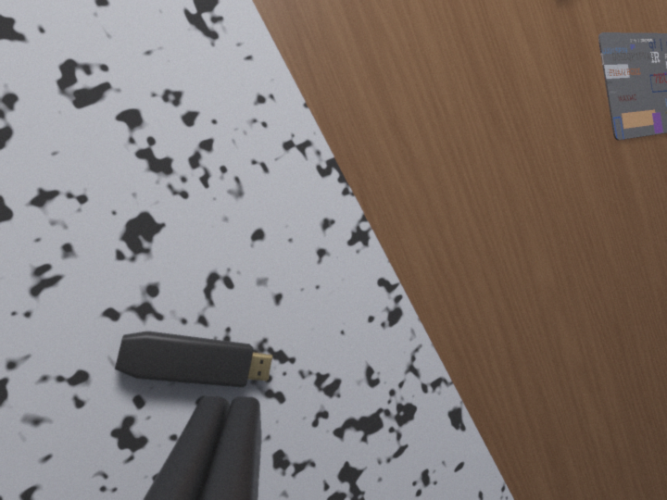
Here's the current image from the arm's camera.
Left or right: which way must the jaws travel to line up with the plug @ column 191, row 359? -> Pretty sure it's left.
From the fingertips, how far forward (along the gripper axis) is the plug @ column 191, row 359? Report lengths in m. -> Approx. 0.02 m.
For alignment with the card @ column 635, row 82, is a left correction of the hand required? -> No.
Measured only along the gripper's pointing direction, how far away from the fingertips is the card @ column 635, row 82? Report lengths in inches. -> About 6 in, forward only.
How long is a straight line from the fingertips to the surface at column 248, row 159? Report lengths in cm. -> Estimated at 8 cm.
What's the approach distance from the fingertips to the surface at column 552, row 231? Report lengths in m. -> 0.09 m in the pointing direction.
